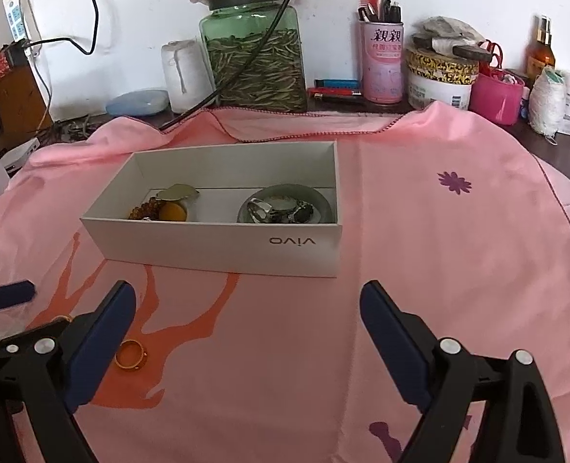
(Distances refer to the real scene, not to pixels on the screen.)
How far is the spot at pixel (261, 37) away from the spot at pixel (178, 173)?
about 174 millimeters
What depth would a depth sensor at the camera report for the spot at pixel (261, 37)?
about 272 millimeters
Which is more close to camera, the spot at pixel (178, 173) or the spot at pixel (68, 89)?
the spot at pixel (178, 173)
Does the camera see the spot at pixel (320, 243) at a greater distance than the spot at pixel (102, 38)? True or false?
false
